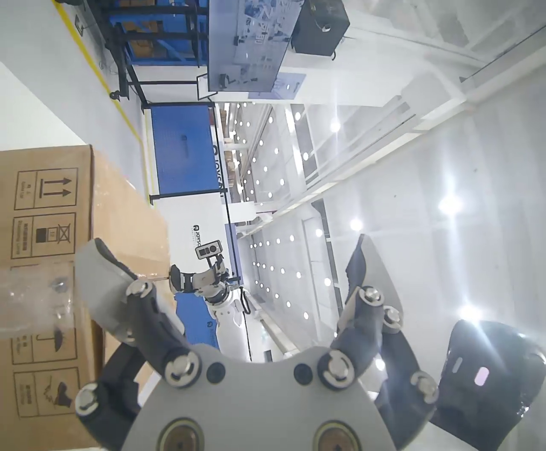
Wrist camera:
### Depth reading at pixel <283, 95>?
3.21 meters.

### Let me know the depth of pixel <111, 98>.
Maybe 1.99 meters.

### Depth of pixel <181, 154> from the viewer?
It's 3.15 meters away.

### i need the depth for pixel <193, 296>
Close to 2.96 meters.

### Between pixel <82, 29> and pixel <282, 139>, which is nearer the lens?
Pixel <82, 29>, it seems.

### Less than 4.6 meters between the lens and pixel <210, 56>?
yep

